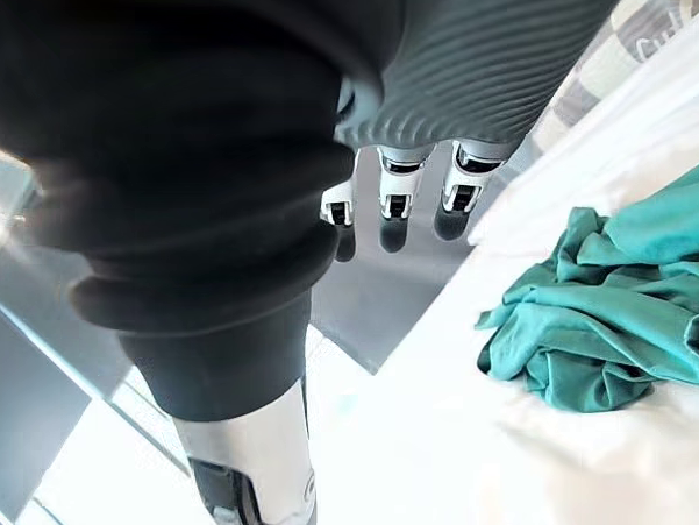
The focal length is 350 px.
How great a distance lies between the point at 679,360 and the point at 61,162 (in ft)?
0.769

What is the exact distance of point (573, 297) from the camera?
0.775ft

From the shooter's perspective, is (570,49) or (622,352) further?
(622,352)

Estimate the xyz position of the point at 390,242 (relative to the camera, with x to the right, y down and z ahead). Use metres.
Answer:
(0.023, -0.011, 0.197)

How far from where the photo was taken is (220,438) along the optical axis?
0.230 feet

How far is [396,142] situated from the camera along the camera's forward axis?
0.324 ft

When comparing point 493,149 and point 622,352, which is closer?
point 493,149

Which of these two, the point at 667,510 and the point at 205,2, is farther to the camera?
the point at 667,510

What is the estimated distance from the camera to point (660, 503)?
14.3 cm

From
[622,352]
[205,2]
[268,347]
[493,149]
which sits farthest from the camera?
[622,352]

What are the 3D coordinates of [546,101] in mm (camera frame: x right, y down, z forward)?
(49, -40, 90)

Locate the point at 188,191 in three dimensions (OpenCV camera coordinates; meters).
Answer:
(-0.023, -0.010, 0.050)

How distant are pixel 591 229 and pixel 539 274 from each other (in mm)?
56

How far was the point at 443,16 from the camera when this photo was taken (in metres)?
0.063

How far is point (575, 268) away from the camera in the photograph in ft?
0.889

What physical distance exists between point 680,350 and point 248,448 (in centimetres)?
19.5

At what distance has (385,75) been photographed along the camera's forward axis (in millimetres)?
72

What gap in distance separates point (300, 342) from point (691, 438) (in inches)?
7.63

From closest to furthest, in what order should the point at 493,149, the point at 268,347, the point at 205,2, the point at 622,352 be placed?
the point at 205,2
the point at 268,347
the point at 493,149
the point at 622,352

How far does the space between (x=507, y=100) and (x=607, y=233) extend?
0.229m

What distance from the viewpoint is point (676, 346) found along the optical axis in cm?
16.2

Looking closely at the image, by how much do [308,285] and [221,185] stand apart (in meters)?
0.027

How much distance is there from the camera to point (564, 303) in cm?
24.6
